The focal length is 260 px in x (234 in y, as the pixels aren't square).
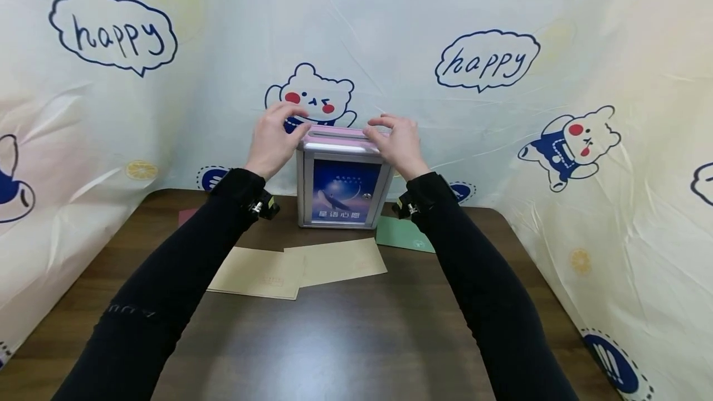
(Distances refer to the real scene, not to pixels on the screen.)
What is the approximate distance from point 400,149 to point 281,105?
0.670 ft

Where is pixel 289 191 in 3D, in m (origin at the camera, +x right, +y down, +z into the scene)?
(-0.201, -0.027, 0.754)

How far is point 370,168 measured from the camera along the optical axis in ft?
1.759

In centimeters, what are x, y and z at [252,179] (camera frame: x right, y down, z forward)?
(-14.8, -3.2, 36.3)

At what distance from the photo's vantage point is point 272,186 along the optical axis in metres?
0.737

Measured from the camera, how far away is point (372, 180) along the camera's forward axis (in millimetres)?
558

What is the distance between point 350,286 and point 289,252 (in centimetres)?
16.4

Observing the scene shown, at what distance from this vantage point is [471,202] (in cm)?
81.6

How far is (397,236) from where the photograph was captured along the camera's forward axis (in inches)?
27.10

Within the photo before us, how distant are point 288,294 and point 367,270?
0.584ft

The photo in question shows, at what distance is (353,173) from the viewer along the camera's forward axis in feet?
1.774

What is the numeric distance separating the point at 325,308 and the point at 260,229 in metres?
0.273

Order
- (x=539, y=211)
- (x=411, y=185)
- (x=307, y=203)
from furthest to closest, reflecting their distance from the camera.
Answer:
(x=539, y=211) → (x=307, y=203) → (x=411, y=185)

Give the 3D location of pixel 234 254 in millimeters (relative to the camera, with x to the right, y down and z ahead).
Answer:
(-275, 135, 573)

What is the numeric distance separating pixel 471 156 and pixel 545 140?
0.184 meters

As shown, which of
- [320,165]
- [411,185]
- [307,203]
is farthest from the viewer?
[307,203]

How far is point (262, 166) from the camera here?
389 mm

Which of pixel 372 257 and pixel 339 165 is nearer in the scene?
pixel 339 165

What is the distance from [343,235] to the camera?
66.9 centimetres

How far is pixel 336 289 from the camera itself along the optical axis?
0.562m

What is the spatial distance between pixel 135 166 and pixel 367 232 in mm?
563

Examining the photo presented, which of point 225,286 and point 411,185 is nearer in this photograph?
point 411,185
